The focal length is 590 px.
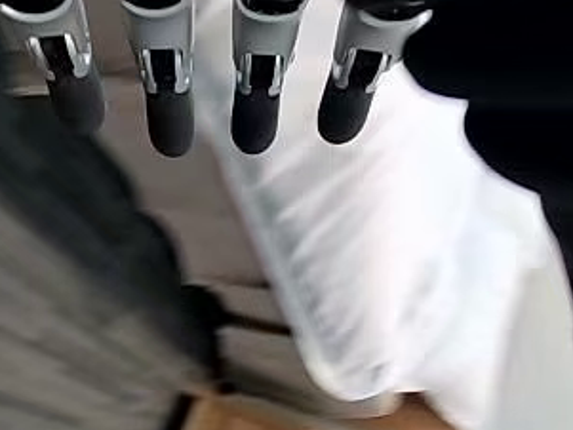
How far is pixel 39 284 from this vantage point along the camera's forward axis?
41.84 inches

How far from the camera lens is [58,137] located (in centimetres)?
103.6

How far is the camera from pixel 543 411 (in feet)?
5.612

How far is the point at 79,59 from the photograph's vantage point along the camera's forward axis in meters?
0.135

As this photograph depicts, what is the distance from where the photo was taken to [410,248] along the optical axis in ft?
3.229

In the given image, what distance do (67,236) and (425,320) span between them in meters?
0.742

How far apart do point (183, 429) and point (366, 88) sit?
68.57 inches

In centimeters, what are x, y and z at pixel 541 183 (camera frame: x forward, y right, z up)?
(9.8, 4.0, 0.5)

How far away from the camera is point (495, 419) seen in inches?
67.88

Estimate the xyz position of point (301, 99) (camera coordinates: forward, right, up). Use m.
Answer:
(0.536, 0.012, 0.100)

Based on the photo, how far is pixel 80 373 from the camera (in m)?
1.232

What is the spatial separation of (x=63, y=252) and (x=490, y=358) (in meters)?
1.237

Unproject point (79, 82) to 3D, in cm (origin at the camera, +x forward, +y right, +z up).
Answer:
(14.2, -4.9, 3.1)

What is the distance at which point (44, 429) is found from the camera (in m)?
1.163

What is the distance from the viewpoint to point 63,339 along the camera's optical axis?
1157 mm

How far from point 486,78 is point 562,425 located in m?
1.872

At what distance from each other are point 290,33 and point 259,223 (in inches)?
23.10
